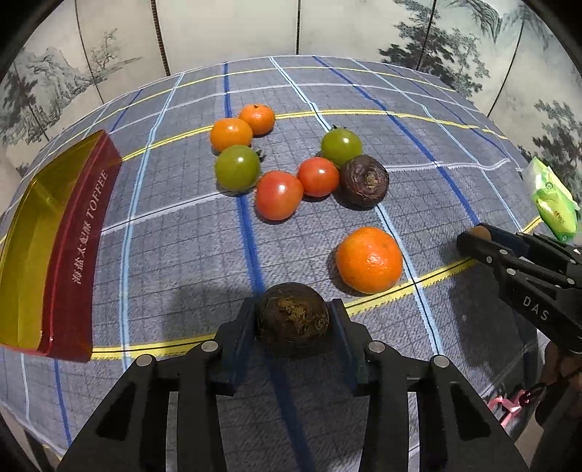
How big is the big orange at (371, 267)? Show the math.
Actual span ≈ 3.8 cm
Opposite edges: (353, 230), (384, 291)
Apparent span = sqrt((384 - 353)^2 + (291 - 230)^2) = 68 px
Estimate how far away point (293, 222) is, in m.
0.16
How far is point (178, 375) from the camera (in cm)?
6.3
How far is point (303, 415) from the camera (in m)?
0.10
